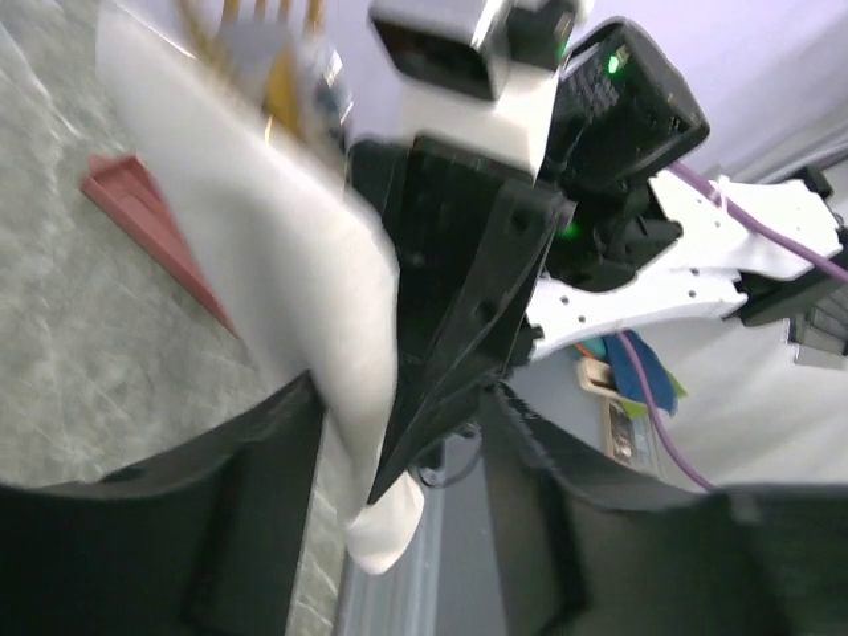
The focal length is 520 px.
<question>How much do the fingers need to go left or right to get in line with the tray at pixel (146, 225)?</question>
<answer>Left by 0.217 m</answer>
<question>Depth reading at the tray at pixel (146, 225)?</question>
<answer>0.410 m</answer>
<question>Under 0.022 m from my fingertips to the roll at pixel (292, 265)? Reply YES or NO.</question>
<answer>NO</answer>
